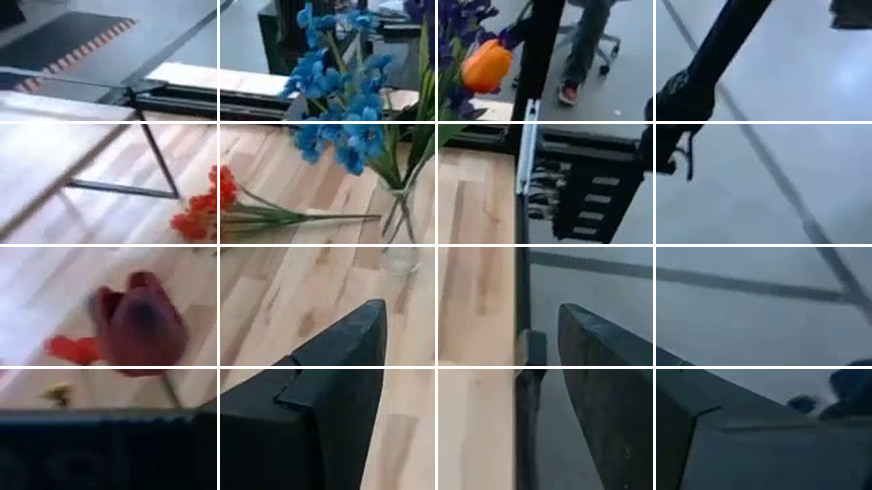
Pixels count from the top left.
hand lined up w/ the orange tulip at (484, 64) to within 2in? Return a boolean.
False
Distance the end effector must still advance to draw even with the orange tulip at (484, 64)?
Roughly 12.3in
